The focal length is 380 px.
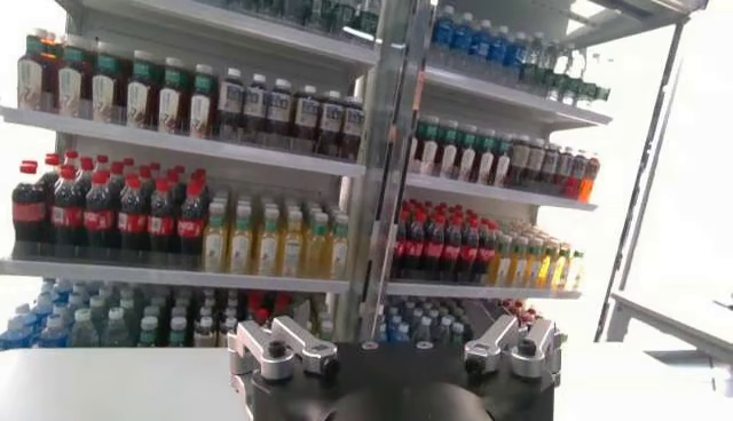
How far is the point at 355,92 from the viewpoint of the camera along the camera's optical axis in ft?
4.194

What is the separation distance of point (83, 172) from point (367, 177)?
2.572ft

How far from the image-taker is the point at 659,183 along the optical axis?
99.73 inches

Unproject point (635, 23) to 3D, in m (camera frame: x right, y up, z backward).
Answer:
(1.046, 0.752, -1.458)

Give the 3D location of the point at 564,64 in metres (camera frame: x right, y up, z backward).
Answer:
(0.736, 0.566, -1.398)

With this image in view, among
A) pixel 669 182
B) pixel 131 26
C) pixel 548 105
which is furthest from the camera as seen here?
pixel 669 182

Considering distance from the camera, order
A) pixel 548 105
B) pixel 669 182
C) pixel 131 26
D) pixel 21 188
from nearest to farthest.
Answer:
pixel 21 188 → pixel 131 26 → pixel 548 105 → pixel 669 182

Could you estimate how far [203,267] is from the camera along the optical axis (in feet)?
3.443

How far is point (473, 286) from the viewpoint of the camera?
1.321 meters

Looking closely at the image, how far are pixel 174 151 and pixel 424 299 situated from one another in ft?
3.428

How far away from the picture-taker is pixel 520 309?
1.553 metres

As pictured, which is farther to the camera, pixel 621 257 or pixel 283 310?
pixel 621 257

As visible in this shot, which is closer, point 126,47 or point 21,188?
point 21,188

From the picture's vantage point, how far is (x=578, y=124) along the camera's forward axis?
156.1 centimetres

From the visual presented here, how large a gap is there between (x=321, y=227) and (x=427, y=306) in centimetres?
55.7

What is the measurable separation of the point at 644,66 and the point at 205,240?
2.392m

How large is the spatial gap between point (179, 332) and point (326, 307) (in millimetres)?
464

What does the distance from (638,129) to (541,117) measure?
992 mm

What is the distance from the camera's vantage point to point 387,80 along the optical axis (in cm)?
107.4

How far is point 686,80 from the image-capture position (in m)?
2.441

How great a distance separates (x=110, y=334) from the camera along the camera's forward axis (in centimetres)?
103.7

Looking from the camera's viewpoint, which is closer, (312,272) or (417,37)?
(417,37)

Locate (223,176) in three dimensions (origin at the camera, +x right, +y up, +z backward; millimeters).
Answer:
(-498, 139, -1316)
